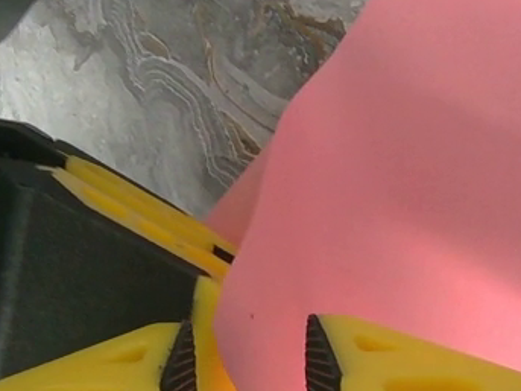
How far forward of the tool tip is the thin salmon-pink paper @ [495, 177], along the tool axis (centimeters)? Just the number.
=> 4
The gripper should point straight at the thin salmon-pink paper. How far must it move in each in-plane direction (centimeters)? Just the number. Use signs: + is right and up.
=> (6, 0)
